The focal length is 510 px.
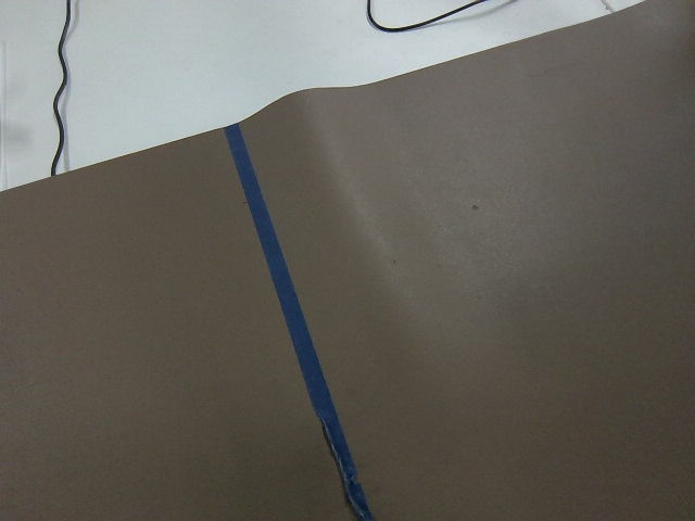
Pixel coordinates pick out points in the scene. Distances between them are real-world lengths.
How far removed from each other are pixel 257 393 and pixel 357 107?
0.197 meters

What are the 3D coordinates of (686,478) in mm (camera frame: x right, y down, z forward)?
(155, 98, 229)

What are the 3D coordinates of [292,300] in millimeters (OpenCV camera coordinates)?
(-30, 20, 278)

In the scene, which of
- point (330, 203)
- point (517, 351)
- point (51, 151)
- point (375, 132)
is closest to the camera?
point (517, 351)

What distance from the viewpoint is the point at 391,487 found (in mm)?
233

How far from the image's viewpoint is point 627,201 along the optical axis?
0.298 meters

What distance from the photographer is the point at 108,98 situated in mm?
500

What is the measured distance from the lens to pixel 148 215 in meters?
0.308

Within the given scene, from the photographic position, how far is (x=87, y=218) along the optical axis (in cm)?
31.0

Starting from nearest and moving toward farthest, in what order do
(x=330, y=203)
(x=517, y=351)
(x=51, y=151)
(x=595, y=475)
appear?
(x=595, y=475) < (x=517, y=351) < (x=330, y=203) < (x=51, y=151)

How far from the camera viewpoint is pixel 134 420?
25.4 cm

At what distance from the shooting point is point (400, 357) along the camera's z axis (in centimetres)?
26.1

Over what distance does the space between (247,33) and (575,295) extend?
1.434 ft

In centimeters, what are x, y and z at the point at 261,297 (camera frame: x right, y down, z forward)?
(-4.8, 1.9, 28.0)

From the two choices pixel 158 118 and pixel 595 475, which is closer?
pixel 595 475

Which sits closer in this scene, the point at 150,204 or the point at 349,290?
the point at 349,290

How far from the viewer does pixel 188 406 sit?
0.255m

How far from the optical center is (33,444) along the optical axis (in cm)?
25.1

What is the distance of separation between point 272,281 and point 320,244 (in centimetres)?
3.5

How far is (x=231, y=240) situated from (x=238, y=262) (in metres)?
0.015

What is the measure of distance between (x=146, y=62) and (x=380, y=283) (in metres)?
0.397

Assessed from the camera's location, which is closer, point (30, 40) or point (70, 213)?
point (70, 213)

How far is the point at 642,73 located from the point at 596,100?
43 mm
